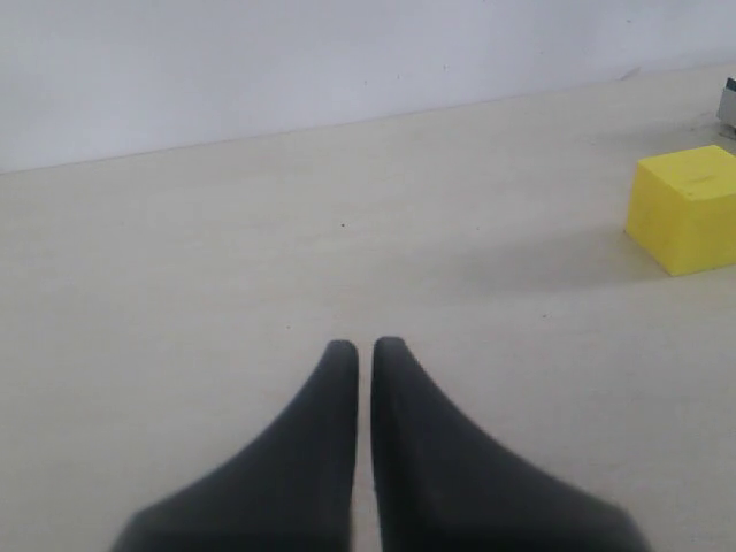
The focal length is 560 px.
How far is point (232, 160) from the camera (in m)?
0.64
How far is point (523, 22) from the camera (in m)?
0.65
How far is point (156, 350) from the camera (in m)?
0.39
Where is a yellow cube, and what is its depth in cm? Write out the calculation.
Position in the image: (681, 221)
Endpoints: (681, 152), (681, 274)
Size in the image = 274 - 152 = 122 px
Physical size ≈ 8.5 cm
Distance = focal length · physical size / size in the image = 560 · 8.5 / 122 = 39.0 cm
